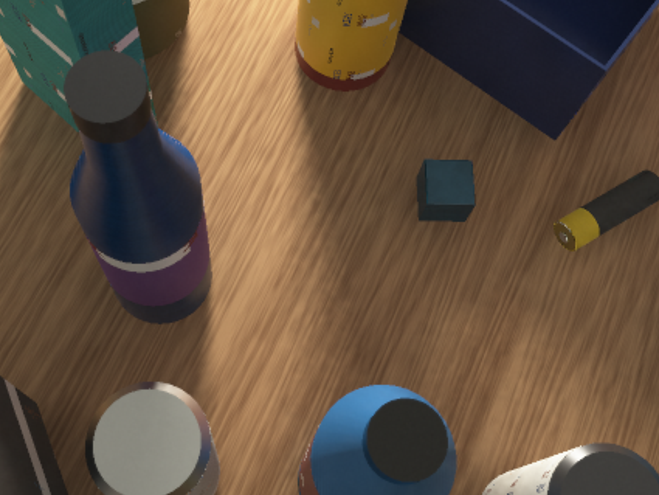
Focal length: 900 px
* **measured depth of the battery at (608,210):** 554 mm
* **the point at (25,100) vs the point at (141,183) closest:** the point at (141,183)
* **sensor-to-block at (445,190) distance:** 540 mm
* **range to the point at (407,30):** 600 mm
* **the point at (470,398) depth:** 531 mm
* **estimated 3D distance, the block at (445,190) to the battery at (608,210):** 102 mm
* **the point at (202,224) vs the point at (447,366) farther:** the point at (447,366)
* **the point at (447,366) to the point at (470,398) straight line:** 22 mm
